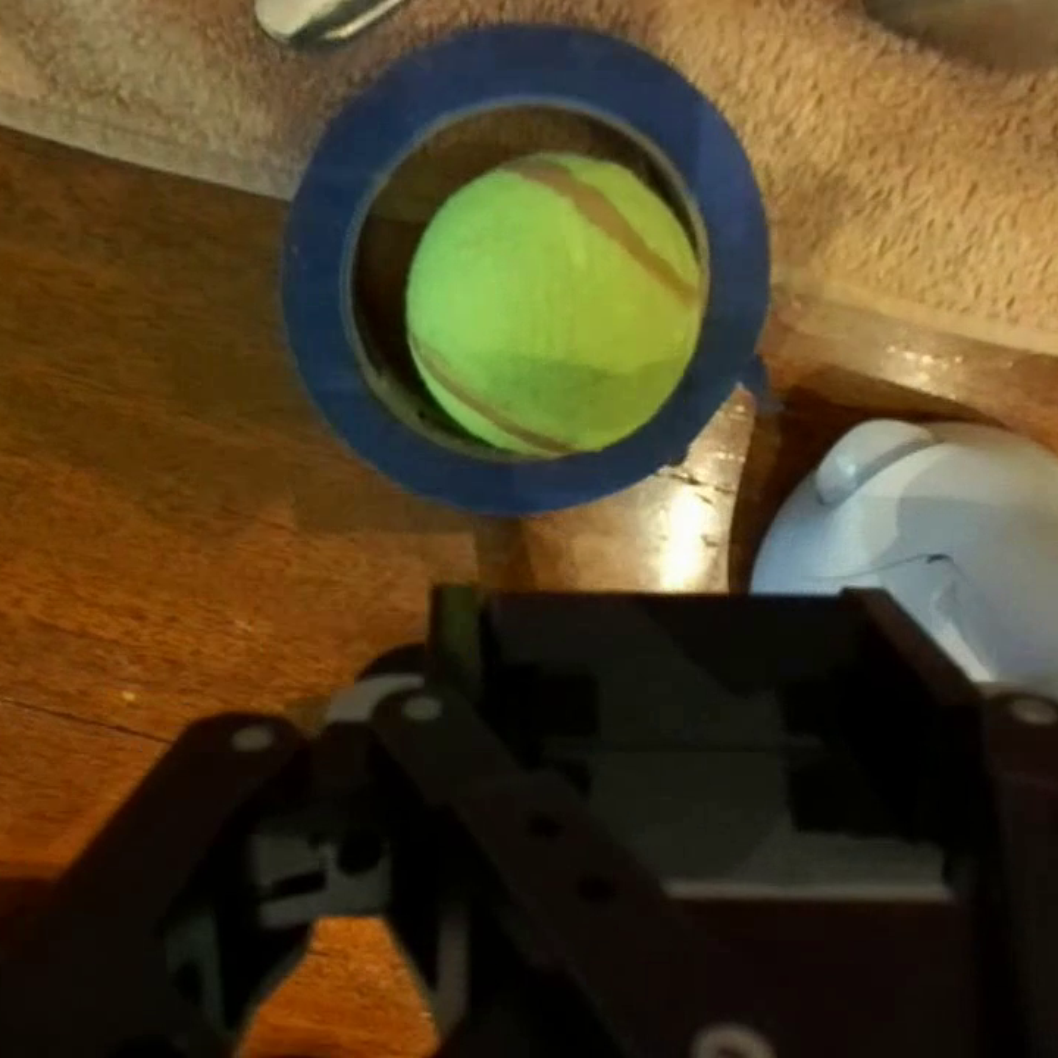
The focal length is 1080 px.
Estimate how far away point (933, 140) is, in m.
0.246
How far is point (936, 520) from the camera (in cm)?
23.4
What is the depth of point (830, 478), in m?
0.249
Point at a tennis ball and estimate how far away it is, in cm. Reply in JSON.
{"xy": [556, 274], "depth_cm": 21.5}
